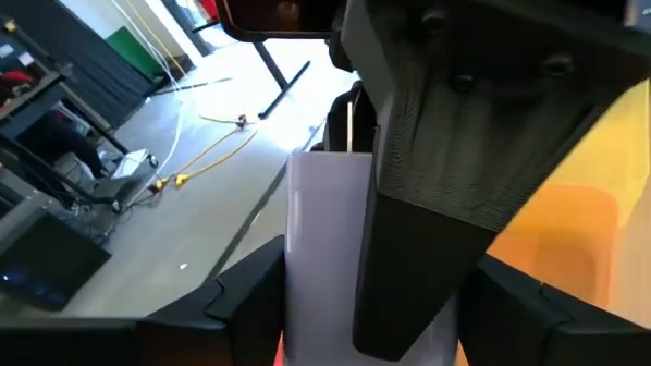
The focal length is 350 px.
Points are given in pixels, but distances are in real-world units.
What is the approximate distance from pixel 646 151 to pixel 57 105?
369.9cm

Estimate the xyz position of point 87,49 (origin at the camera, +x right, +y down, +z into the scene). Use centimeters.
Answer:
(-265.8, -149.0, 398.2)

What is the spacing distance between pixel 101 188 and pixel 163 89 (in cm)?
205.6

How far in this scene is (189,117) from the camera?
351.4 cm

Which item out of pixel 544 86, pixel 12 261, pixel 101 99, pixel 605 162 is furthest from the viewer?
pixel 101 99

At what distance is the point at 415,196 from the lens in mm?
70

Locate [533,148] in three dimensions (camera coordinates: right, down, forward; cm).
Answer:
(3.9, -0.6, 6.5)

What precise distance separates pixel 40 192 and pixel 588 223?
2.959m

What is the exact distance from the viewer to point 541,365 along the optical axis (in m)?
0.059

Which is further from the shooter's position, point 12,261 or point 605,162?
point 12,261

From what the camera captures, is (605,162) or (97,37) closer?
(605,162)

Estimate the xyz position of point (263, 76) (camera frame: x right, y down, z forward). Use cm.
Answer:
(-57.1, -98.7, 331.1)

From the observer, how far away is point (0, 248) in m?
1.983

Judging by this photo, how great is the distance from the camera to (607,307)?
0.838ft

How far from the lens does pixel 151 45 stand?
4389 mm

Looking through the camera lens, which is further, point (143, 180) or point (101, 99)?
point (101, 99)

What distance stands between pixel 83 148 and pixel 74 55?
1.467 meters

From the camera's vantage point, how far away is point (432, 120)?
0.220 ft

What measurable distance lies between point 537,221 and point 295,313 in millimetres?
314

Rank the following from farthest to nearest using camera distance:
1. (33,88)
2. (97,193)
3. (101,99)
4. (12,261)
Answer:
(101,99) > (97,193) > (33,88) > (12,261)

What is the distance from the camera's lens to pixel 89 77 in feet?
13.075

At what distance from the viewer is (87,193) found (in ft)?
9.218

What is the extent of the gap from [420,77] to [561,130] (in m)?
0.027
